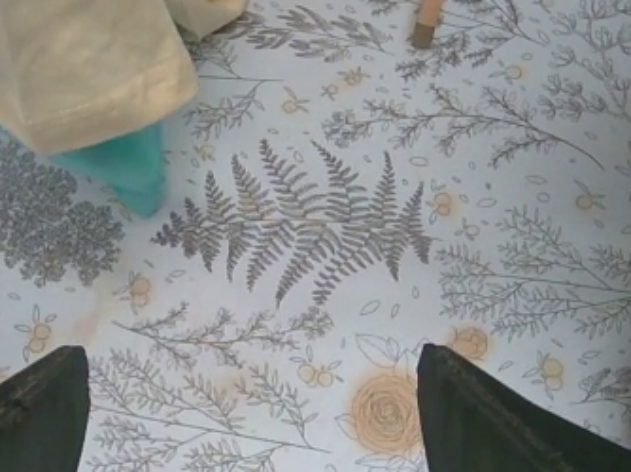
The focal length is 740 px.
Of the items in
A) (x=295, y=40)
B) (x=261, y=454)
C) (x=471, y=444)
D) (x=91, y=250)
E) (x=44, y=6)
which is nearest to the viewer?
(x=471, y=444)

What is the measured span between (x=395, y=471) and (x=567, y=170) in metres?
0.195

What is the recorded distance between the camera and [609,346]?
0.401m

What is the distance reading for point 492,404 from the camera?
0.359ft

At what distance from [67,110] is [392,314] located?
8.09 inches

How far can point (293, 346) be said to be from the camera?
0.402 m

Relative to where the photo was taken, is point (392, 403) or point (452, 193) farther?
point (452, 193)

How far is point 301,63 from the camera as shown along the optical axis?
0.461 m

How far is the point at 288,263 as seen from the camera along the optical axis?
418 mm

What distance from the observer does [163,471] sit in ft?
1.248

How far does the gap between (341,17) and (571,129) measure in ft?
0.505

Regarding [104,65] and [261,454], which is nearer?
[104,65]

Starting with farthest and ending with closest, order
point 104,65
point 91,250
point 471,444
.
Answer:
point 91,250 → point 104,65 → point 471,444

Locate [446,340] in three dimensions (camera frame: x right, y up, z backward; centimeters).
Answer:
(7.0, -5.7, -40.3)

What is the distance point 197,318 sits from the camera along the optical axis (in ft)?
1.338

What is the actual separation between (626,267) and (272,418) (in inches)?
8.21

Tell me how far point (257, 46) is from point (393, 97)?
0.091 metres

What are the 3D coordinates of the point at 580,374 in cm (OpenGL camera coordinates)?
(13.8, -7.3, -39.6)

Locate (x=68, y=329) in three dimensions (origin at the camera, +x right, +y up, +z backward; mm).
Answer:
(-139, -53, -406)

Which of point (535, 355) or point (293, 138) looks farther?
point (293, 138)

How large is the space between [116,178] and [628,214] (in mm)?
280

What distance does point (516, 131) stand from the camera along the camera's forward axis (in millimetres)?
443

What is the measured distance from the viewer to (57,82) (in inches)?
11.05
